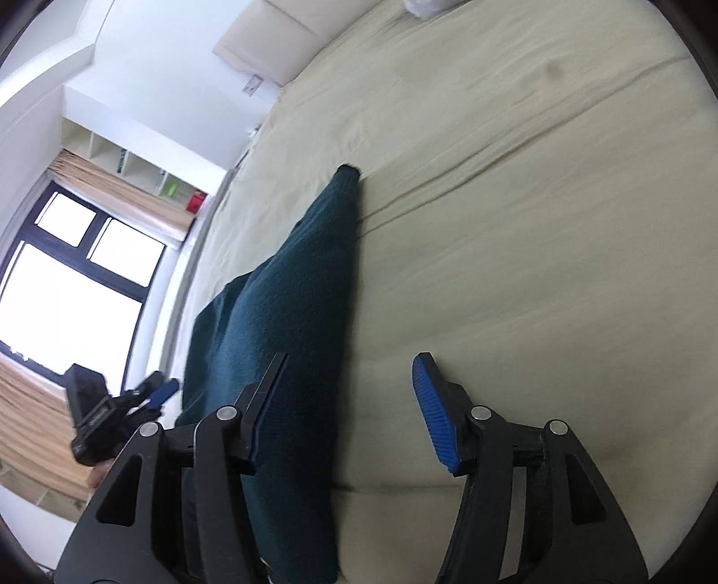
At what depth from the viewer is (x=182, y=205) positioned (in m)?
2.231

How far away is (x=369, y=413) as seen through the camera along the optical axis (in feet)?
0.586

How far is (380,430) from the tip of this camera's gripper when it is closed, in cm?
6.9

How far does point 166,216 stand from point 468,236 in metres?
2.717

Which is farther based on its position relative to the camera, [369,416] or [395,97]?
[395,97]

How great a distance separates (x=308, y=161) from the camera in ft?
1.472

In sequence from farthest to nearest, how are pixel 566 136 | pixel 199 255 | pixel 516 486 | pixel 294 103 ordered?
pixel 199 255 > pixel 294 103 > pixel 566 136 > pixel 516 486

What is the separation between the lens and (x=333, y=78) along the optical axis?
0.658 meters

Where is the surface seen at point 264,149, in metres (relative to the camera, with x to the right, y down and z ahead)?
(-0.287, -0.468, 0.815)

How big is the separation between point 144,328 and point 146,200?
117.3cm

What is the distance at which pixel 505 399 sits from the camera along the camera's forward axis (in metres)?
0.121

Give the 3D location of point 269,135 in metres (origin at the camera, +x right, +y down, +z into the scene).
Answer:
(-0.310, -0.586, 0.907)

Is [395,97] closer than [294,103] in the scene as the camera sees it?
Yes

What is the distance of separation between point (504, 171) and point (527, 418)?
0.165m

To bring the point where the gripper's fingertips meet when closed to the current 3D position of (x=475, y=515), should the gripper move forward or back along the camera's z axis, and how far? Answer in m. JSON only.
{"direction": "back", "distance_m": 0.084}

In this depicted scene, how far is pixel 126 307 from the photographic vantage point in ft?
6.148

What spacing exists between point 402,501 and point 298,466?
7.3cm

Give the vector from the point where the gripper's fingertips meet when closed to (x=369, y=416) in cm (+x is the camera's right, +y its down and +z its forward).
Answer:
(1.1, 5.0, 4.8)

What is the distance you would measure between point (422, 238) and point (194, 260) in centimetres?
160.4

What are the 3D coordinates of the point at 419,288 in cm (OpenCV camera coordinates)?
(4.8, -0.1, 19.0)

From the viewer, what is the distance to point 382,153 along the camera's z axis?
29.3 cm

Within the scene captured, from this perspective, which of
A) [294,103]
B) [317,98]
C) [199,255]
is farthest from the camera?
[199,255]

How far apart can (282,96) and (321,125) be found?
1189 mm

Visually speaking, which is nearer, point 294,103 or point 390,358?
point 390,358

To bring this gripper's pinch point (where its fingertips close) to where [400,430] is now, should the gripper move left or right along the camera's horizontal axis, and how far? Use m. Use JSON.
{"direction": "right", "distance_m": 0.030}

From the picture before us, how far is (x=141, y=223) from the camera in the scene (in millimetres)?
1987

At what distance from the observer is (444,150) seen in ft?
0.728
